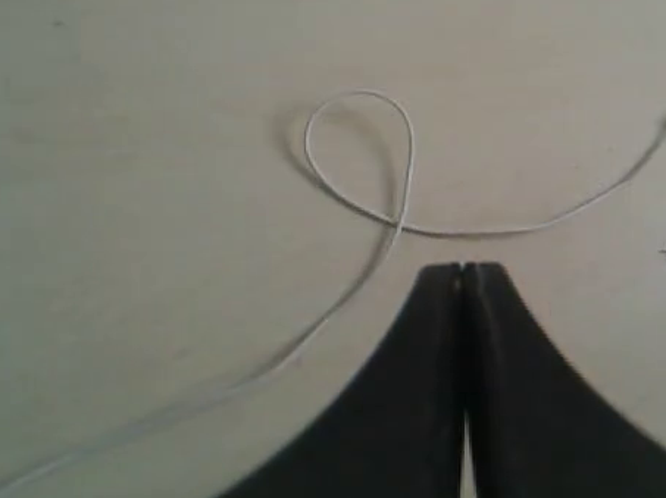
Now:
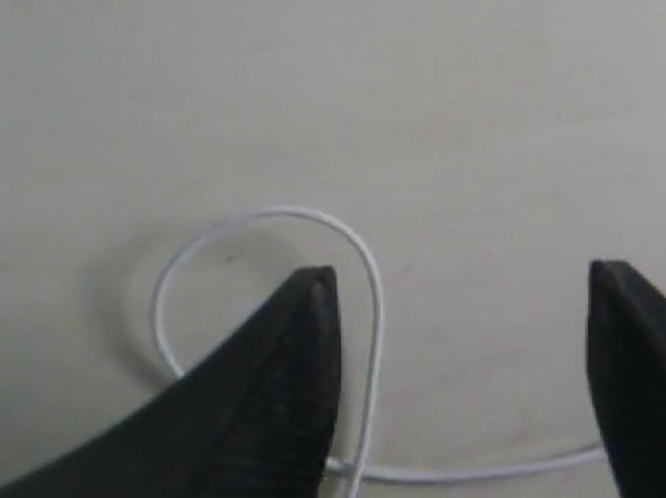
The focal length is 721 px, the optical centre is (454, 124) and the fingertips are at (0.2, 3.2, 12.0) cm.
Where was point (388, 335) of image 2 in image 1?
[417, 158]
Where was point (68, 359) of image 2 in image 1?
[264, 158]
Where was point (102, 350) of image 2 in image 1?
[279, 156]
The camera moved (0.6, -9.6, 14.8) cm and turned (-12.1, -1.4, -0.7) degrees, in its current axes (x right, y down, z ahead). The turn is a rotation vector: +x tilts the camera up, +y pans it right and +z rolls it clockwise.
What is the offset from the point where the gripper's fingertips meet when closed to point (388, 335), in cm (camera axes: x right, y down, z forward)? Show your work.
In image 1: (417, 158)
Lens distortion: small
With the camera's turn undone = (417, 158) rotated by (12.1, 1.4, 0.7) degrees = (435, 4)
Disparity in y = 4 - 335 = -331 px
Pixels from centre = 4 - 124 = -120 px
Depth = (focal length * move down - pixels from centre * move ahead) / disparity = (721 * (-9.6) - (-120) * 14.8) / (-331) = (-6921.6 - (-1776)) / (-331) = -5145.6 / (-331) = 15.5 cm
Right of the camera = (x - centre x) * depth / focal length = (388 - 454) * 15.5 / 721 = -1.4 cm
Down from the camera = (y - centre y) * depth / focal length = (335 - 124) * 15.5 / 721 = 4.5 cm
Offset = (right, down, depth) - fingertips = (-1.4, 4.5, 15.5) - (0.2, 3.2, 12.0) = (-1.6, 1.3, 3.5) cm
Between the fingers? no
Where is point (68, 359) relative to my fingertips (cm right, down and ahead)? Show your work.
In image 1: (264, 158)
Lens distortion: small
With the camera's turn undone = (264, 158) rotated by (12.1, 1.4, 0.7) degrees = (281, 3)
Disparity in y = 3 - 359 = -356 px
Pixels from centre = 3 - 124 = -121 px
Depth = (focal length * move down - pixels from centre * move ahead) / disparity = (721 * (-9.6) - (-121) * 14.8) / (-356) = (-6921.6 - (-1790.8)) / (-356) = -5130.8 / (-356) = 14.4 cm
Right of the camera = (x - centre x) * depth / focal length = (68 - 454) * 14.4 / 721 = -7.7 cm
Down from the camera = (y - centre y) * depth / focal length = (359 - 124) * 14.4 / 721 = 4.7 cm
Offset = (right, down, depth) - fingertips = (-7.7, 4.7, 14.4) - (0.2, 3.2, 12.0) = (-7.9, 1.5, 2.4) cm
Between the fingers? no
